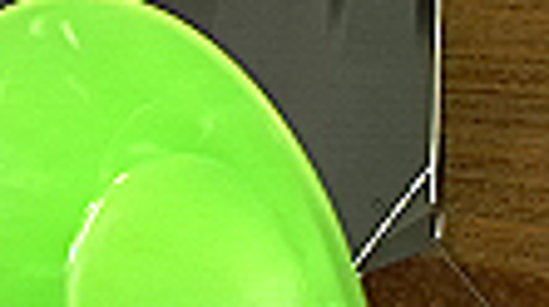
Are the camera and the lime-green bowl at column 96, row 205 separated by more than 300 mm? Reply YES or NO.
NO
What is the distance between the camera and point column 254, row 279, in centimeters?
15.0
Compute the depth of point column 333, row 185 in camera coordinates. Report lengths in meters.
0.409
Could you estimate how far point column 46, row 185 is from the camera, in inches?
6.9
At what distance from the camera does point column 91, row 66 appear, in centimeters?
15.1
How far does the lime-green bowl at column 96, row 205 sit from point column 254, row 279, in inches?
3.0
